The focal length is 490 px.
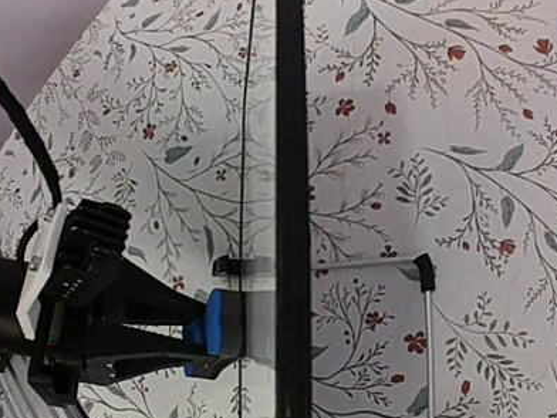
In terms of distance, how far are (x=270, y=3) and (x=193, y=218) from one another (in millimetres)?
229

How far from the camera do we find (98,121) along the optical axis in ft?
1.73

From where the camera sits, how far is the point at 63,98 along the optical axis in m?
0.57

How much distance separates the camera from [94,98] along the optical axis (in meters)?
0.54

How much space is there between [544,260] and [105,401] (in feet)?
1.32

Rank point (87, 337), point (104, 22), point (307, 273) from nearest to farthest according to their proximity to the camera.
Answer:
point (307, 273), point (87, 337), point (104, 22)

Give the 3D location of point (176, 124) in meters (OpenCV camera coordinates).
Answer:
(-0.101, -0.085, 0.472)

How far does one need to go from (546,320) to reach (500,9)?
257 millimetres

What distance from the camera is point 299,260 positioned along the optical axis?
0.08m

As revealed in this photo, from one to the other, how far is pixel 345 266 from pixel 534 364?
15.7cm

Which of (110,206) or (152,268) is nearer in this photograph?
(110,206)

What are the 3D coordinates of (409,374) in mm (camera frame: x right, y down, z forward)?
(93, 117, 320)

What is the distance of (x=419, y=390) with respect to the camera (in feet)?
1.03

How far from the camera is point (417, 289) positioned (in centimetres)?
33.5

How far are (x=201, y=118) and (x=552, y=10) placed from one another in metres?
0.34

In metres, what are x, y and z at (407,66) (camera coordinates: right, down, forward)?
(0.107, -0.120, 0.385)

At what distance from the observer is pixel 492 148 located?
1.108 feet

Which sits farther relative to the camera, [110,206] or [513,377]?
[513,377]

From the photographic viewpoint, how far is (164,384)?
1.314ft

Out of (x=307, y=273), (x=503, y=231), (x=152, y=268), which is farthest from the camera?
(x=152, y=268)

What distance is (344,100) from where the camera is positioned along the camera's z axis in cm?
40.0

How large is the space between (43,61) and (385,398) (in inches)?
24.79
